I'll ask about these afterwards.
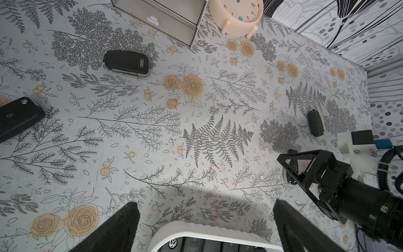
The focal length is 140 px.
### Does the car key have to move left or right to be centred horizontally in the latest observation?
Right.

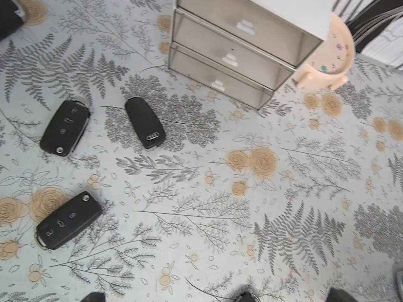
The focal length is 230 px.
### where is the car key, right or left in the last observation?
Left.

